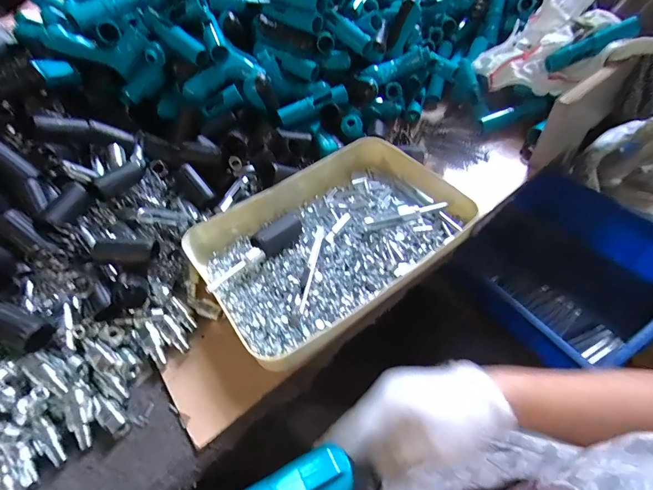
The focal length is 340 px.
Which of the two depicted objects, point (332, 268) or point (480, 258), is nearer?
point (332, 268)

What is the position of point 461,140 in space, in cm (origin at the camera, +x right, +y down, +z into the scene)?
(22.8, -17.7, 57.2)

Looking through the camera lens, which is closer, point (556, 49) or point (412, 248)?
point (412, 248)

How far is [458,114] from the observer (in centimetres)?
61.6

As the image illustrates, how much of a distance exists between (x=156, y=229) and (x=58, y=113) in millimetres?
241

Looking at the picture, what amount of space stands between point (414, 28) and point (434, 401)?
2.175 ft

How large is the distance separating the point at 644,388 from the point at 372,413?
24.1cm

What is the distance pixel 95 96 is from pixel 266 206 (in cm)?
34.7

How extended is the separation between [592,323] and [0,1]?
1755 millimetres

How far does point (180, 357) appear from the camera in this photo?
378mm

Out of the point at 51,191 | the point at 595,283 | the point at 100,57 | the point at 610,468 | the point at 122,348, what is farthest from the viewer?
the point at 595,283

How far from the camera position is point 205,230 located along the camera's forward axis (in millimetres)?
447

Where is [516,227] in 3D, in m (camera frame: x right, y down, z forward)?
(0.440, -0.040, 0.784)

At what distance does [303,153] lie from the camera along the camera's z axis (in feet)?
1.782

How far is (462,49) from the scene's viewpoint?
2.275 ft

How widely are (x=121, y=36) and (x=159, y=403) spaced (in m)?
0.523

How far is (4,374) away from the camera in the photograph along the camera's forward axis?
33.2 centimetres

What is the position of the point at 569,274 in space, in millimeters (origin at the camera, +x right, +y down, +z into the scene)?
(573, 69, 798)

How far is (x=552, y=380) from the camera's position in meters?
0.292

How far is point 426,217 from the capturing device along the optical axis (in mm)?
455

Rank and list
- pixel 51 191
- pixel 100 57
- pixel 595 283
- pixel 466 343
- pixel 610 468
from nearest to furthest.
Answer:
pixel 610 468 < pixel 51 191 < pixel 100 57 < pixel 466 343 < pixel 595 283

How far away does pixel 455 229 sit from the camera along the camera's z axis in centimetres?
42.9

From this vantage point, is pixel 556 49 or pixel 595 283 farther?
pixel 595 283
